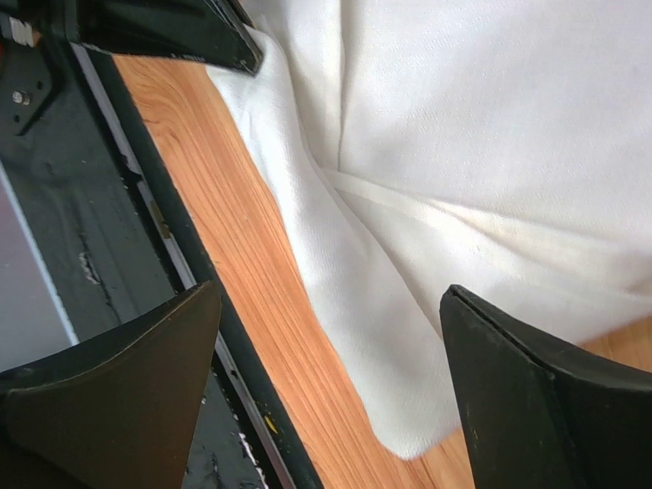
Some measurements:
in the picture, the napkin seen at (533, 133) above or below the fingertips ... Above
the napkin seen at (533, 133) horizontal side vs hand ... Right
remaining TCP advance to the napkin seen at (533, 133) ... 6.9 centimeters
